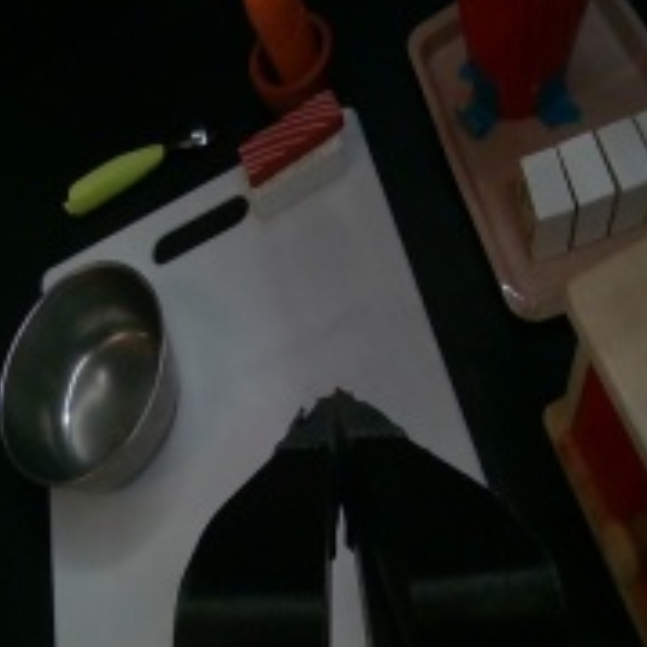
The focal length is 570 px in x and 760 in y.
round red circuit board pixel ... Not in view
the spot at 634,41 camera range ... 41.8 cm
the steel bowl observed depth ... 42.7 cm
